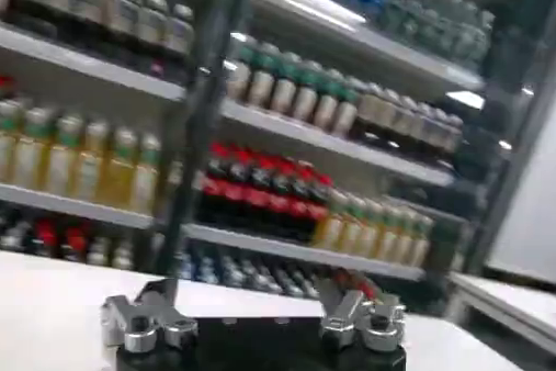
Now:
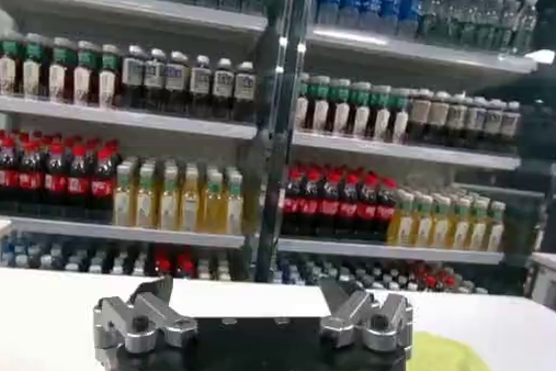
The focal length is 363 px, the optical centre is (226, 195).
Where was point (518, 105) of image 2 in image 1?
[459, 121]
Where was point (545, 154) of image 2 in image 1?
[475, 175]
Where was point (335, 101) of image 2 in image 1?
[280, 76]
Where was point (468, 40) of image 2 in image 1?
[424, 41]
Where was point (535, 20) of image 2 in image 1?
[487, 38]
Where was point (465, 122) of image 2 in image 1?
[409, 128]
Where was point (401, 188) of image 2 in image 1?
[334, 187]
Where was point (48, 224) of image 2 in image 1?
out of view
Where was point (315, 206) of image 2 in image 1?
[241, 193]
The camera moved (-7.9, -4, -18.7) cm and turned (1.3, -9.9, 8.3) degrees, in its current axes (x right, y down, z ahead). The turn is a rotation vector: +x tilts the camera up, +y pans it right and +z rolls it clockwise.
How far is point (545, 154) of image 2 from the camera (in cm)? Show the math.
Match in image 1: (475, 175)
Lens distortion: small
Corrected for the turn = (475, 175) rotated by (-1.3, 9.9, -8.3) degrees = (574, 135)
Parallax in x = 574 - 545 = 29 px
Pixels from centre = 574 - 226 = 348 px
Depth = (focal length * move right - pixels from centre * move ahead) / parallax = (363 * (-7.9) - 348 * (-18.7)) / 29 = (-2867.7 - (-6507.6)) / 29 = 3639.9 / 29 = 125.5 cm
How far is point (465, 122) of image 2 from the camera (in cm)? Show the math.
Match in image 1: (409, 128)
Lens distortion: small
Corrected for the turn = (409, 128) rotated by (-1.3, 9.9, -8.3) degrees = (482, 96)
Parallax in y = 96 - 122 = -26 px
Pixels from centre = 96 - 195 = -99 px
Depth = (focal length * move down - pixels from centre * move ahead) / parallax = (363 * (-4) - (-99) * (-18.7)) / (-26) = (-1452 - 1851.3) / (-26) = -3303.3 / (-26) = 127.1 cm
